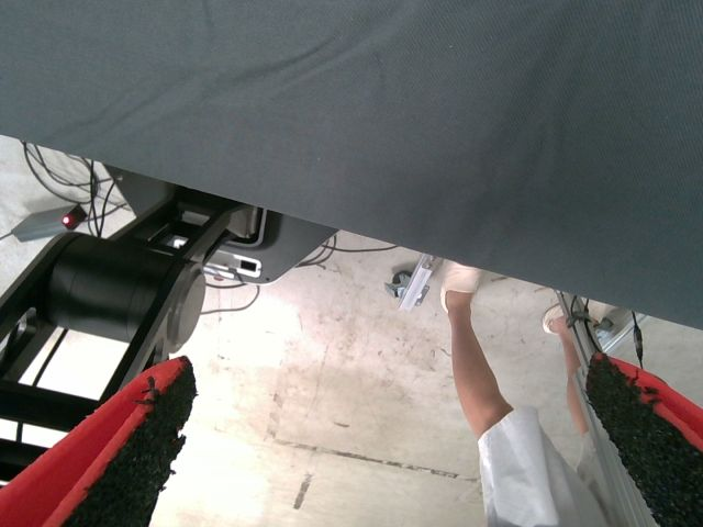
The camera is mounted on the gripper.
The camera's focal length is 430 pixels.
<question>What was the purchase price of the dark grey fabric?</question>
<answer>The price of the fabric cannot be determined from the photo.</answer>
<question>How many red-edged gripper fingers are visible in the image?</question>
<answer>Two gripper fingers.</answer>
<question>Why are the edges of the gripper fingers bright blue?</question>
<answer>They are red, not blue.</answer>
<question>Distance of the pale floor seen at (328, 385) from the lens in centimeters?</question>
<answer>182.4 cm</answer>
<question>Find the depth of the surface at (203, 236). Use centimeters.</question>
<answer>66.0 cm</answer>
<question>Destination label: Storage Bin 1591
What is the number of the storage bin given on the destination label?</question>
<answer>The storage bin number on the label is 1591.</answer>
